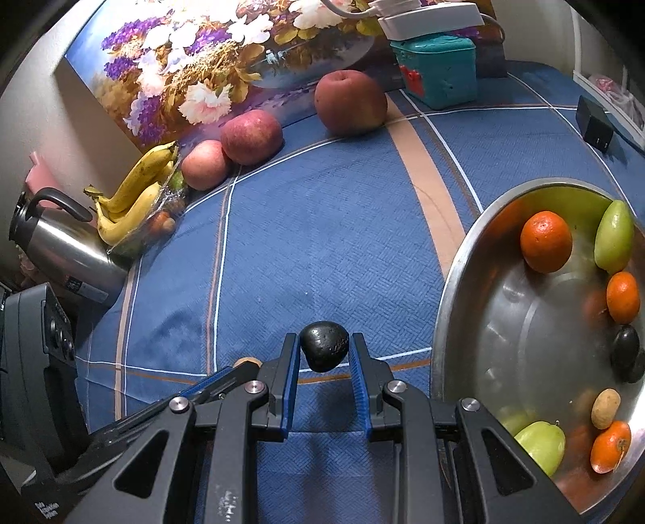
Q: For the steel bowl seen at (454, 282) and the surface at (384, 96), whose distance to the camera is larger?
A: The surface at (384, 96)
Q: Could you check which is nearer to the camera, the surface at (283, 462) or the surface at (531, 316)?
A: The surface at (531, 316)
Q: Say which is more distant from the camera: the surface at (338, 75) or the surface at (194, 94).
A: The surface at (194, 94)
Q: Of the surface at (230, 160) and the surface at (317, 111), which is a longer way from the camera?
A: The surface at (230, 160)
